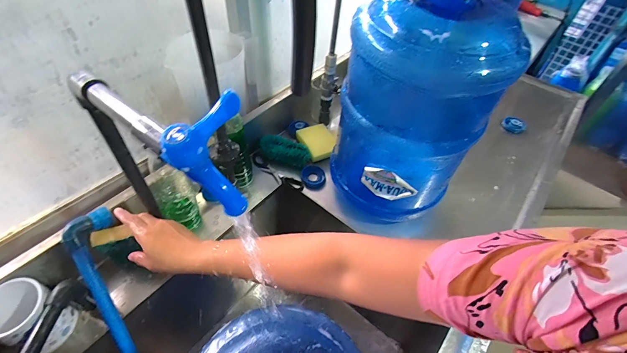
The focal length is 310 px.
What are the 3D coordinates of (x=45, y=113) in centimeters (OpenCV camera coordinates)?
(-43.0, -10.1, 49.8)

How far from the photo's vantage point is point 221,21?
2.125ft

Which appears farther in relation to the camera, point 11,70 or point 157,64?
point 157,64

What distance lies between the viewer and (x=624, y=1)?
76.72 inches

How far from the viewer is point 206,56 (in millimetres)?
414

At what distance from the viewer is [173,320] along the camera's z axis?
2.565 ft

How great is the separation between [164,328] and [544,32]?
1.835 metres

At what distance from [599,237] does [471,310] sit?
103mm

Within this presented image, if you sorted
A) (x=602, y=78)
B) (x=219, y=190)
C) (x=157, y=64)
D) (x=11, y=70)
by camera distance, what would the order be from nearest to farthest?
(x=219, y=190)
(x=11, y=70)
(x=157, y=64)
(x=602, y=78)

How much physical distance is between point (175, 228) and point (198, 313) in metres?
0.453

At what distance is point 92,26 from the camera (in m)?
0.485

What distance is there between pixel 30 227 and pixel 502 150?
1060mm

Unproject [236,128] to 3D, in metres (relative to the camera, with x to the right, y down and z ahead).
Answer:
(-0.144, -0.090, 0.583)

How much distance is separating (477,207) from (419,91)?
1.373 feet

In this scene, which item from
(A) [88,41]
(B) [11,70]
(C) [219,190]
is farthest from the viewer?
(A) [88,41]

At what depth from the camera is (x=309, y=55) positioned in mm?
272

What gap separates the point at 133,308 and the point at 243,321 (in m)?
0.282

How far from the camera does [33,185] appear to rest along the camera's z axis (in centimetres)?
53.5

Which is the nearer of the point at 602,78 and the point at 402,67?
the point at 402,67

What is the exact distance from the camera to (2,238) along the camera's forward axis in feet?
1.775

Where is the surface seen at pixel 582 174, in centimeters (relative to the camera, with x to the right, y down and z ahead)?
(192.5, -1.3, 222.2)

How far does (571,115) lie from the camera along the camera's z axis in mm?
930

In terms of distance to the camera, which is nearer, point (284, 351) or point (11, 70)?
point (284, 351)
